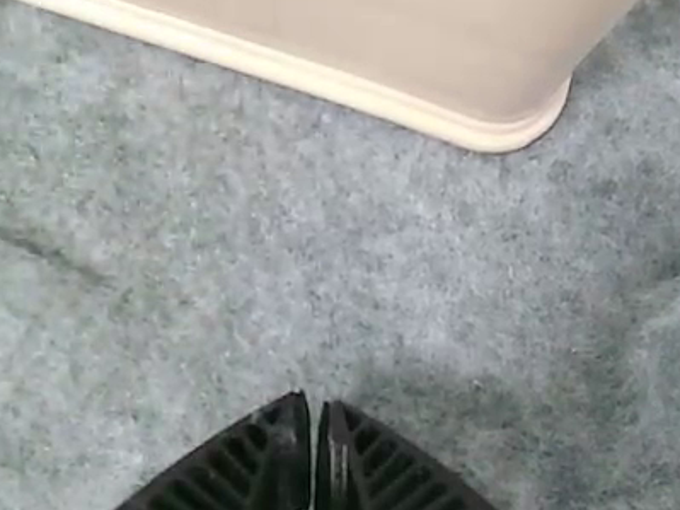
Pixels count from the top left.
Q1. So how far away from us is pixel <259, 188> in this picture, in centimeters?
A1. 16.0 centimeters

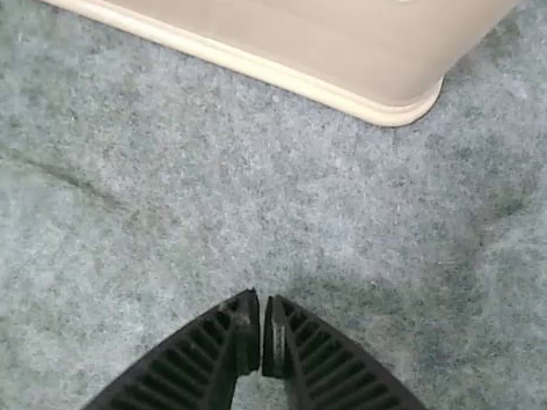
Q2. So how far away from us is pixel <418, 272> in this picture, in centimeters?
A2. 15.4 centimeters

